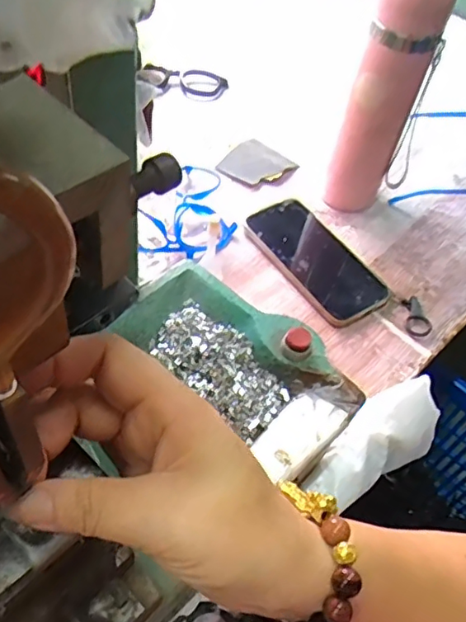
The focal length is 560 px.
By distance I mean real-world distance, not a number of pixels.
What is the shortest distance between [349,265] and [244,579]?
1.434ft

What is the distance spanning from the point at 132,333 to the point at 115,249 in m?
0.265

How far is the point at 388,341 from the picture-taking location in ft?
1.781

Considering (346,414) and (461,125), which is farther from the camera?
(461,125)

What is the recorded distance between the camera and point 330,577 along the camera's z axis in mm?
218

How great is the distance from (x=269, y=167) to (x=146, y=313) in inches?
12.65

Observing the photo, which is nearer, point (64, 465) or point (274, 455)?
point (64, 465)

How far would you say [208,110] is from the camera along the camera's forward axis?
77.1cm

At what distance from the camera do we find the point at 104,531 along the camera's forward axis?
194mm

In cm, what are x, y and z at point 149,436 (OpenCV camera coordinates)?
(-3.3, 5.0, 21.6)

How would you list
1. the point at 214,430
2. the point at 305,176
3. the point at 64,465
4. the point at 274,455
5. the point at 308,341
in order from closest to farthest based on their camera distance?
1. the point at 214,430
2. the point at 64,465
3. the point at 274,455
4. the point at 308,341
5. the point at 305,176

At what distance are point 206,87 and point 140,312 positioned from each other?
0.440 meters

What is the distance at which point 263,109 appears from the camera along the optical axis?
2.333 feet

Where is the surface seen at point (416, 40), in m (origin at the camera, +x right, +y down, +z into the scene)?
(0.158, -0.232, 0.519)

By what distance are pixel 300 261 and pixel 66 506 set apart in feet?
1.406

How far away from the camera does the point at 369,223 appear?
0.647 m

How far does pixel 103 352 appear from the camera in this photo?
0.713ft

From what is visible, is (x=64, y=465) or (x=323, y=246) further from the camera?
(x=323, y=246)

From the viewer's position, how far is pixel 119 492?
0.646 ft

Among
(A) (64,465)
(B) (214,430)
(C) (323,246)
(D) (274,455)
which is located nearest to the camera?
(B) (214,430)

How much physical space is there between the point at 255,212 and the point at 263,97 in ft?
0.583

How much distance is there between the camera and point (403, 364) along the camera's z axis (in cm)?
52.9

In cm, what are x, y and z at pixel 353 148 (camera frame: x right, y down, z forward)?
(12.3, -16.5, 60.4)
